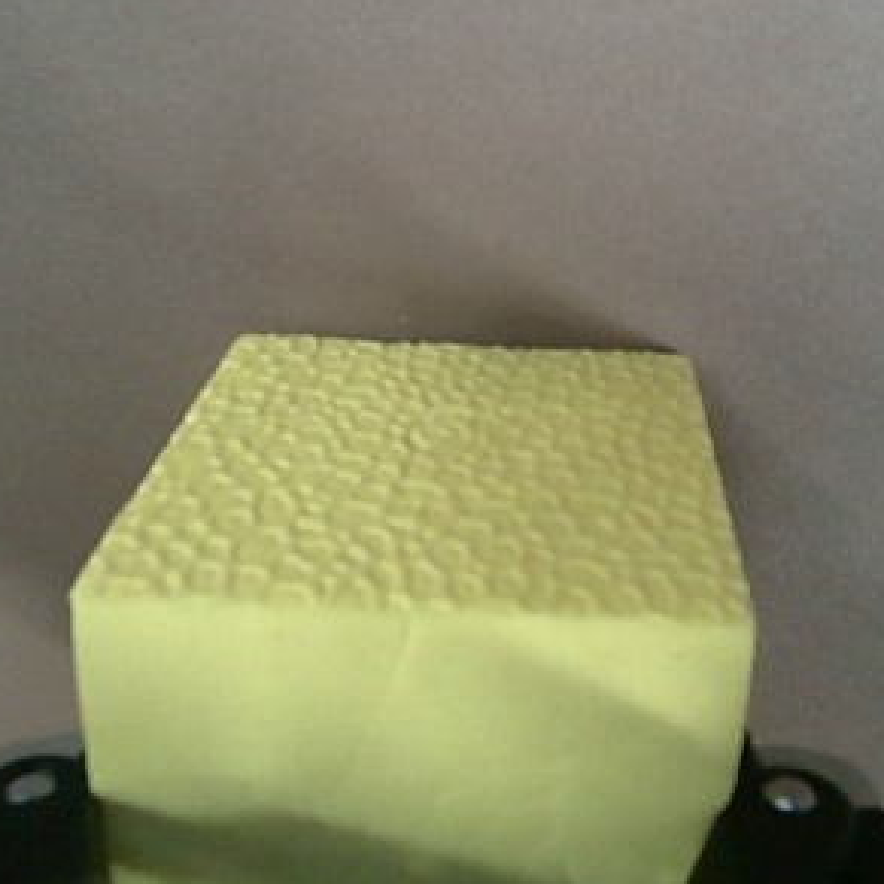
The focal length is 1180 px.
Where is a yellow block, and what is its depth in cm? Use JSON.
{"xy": [417, 606], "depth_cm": 10.3}
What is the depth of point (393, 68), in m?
0.146
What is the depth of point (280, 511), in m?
0.115
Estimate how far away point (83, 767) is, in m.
0.116
